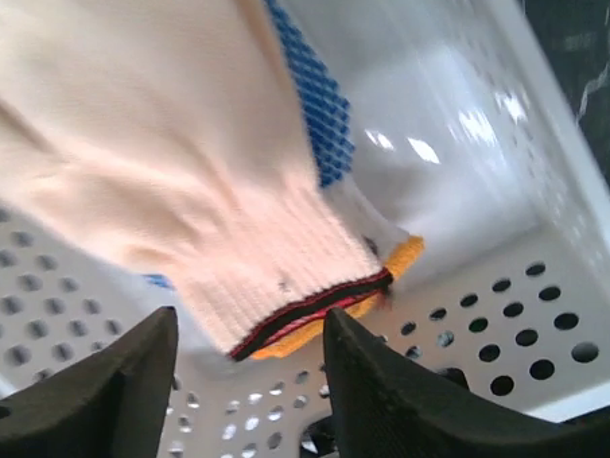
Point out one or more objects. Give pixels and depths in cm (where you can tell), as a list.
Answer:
- orange cuff (404, 257): 20.1 cm
- blue-dotted glove (306, 96)

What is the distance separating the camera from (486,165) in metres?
0.225

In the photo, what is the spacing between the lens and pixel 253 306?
197 millimetres

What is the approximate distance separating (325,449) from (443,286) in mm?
91

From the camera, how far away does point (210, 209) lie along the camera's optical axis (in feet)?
0.595

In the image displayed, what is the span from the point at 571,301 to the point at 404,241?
0.065 metres

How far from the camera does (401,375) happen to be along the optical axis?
9.4 cm

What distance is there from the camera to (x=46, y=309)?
0.216 metres

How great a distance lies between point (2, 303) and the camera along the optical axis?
0.656 ft

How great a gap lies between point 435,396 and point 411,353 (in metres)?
0.153

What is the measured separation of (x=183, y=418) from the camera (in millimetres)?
262

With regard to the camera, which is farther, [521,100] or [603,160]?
[603,160]

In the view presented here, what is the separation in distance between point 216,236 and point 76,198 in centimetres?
5.6

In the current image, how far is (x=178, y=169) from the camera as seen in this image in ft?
0.575

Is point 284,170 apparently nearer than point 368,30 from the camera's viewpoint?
Yes

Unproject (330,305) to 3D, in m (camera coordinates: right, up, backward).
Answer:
(0.009, -0.028, -0.197)

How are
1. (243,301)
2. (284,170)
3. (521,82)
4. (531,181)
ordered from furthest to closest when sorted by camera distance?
1. (531,181)
2. (243,301)
3. (284,170)
4. (521,82)

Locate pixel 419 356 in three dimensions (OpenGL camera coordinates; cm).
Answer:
(4.9, -5.5, -22.9)
